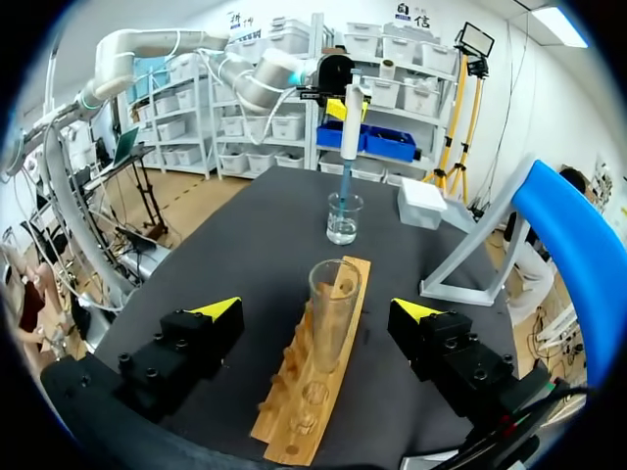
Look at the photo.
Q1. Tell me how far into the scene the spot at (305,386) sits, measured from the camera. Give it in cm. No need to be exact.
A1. About 13 centimeters.

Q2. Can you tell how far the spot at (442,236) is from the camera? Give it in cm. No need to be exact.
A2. I'd say 43 centimeters.

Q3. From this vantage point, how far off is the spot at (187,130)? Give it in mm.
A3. Somewhere near 2556 millimeters.

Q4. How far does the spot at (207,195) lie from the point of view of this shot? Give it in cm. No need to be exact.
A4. Estimated at 204 centimeters.

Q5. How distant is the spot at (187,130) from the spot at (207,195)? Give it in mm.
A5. My estimate is 1559 millimeters.

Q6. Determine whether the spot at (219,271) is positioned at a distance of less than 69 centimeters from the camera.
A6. Yes

